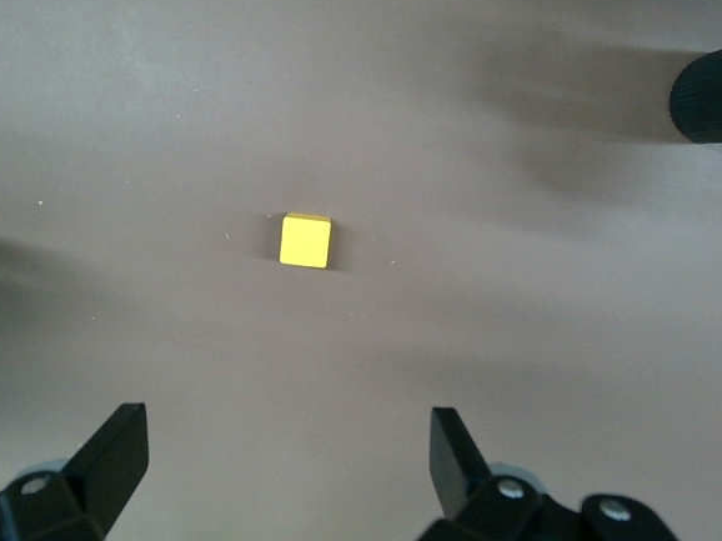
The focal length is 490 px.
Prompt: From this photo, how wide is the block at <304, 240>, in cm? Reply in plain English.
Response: In reality, the block at <304, 240> is 5.3 cm wide.

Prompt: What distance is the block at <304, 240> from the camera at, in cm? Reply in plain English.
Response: Relative to the camera, the block at <304, 240> sits at a depth of 51.0 cm.

